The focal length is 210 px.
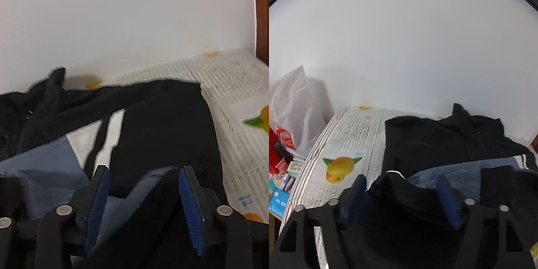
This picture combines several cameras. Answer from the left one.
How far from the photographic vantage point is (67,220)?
0.07 m

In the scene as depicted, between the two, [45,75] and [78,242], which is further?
[45,75]

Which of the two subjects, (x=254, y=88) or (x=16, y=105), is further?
(x=16, y=105)

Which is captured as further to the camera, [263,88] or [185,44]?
[185,44]

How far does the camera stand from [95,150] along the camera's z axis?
0.848 feet

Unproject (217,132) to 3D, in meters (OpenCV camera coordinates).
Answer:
(0.107, -0.002, 0.251)

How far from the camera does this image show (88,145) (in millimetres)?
267

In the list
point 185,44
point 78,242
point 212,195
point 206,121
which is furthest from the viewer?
point 185,44

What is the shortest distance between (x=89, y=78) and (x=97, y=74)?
0.02 meters

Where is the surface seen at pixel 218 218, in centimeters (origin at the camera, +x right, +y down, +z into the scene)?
(3.2, 3.3, 7.1)

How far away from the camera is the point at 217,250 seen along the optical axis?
0.06m

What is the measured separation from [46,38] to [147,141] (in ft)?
0.86

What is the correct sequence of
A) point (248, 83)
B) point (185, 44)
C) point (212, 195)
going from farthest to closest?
1. point (185, 44)
2. point (248, 83)
3. point (212, 195)

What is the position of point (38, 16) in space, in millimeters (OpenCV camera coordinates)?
(-172, -202, 287)

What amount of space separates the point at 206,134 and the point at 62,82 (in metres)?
0.27

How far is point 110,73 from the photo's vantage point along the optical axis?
38.9 centimetres

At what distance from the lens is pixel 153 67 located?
390 mm

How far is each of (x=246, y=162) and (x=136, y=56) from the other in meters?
0.27

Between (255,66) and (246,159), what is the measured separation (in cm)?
21.2

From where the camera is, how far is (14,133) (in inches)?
13.88

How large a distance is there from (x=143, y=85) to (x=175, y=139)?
0.12 m

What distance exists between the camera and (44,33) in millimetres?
312

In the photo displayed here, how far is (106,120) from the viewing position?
0.29m
